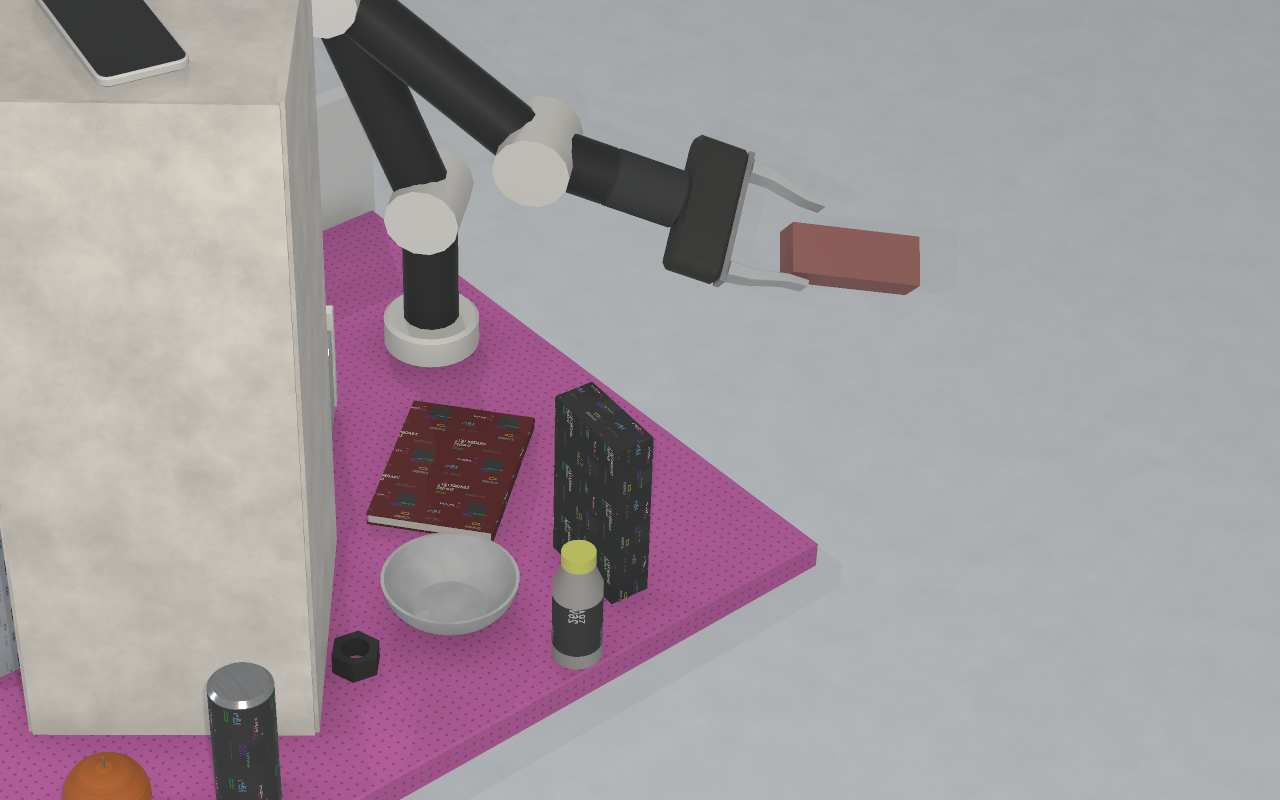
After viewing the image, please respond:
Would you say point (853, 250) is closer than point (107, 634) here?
No

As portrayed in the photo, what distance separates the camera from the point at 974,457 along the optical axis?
4.182 meters

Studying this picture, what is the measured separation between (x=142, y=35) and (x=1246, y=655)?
2.267m

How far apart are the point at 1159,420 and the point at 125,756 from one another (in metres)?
2.361

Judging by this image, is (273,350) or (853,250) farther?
(853,250)

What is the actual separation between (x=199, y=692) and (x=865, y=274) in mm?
754

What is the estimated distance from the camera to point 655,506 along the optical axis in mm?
2603

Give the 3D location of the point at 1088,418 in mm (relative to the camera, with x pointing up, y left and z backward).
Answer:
(-28, -680, -4265)

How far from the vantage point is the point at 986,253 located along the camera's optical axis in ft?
15.103

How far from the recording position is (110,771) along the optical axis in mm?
2226

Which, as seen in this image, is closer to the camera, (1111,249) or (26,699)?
(26,699)

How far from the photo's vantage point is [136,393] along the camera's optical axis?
6.983 feet

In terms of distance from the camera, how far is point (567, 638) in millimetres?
2407

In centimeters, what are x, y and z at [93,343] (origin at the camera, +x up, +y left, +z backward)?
(4.2, 40.8, -209.9)

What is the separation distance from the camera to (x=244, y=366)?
6.941 feet

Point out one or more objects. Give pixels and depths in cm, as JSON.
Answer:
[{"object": "block", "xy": [851, 258], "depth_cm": 264.8}, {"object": "can", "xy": [244, 733], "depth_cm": 220.9}]

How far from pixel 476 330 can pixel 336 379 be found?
161 mm

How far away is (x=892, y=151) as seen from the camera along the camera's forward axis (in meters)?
4.838
